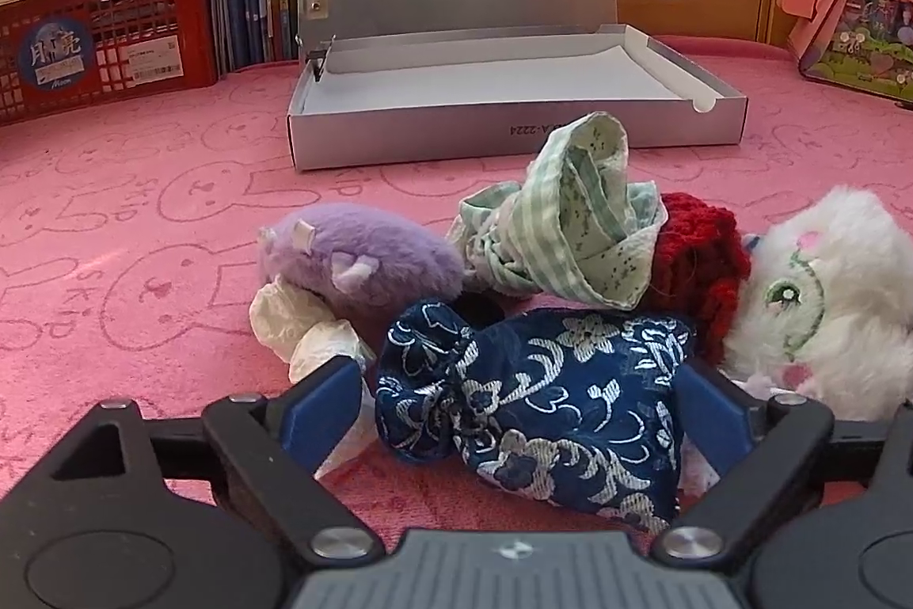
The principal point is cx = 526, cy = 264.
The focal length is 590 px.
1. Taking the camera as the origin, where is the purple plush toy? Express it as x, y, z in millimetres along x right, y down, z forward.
(-49, 9, 182)
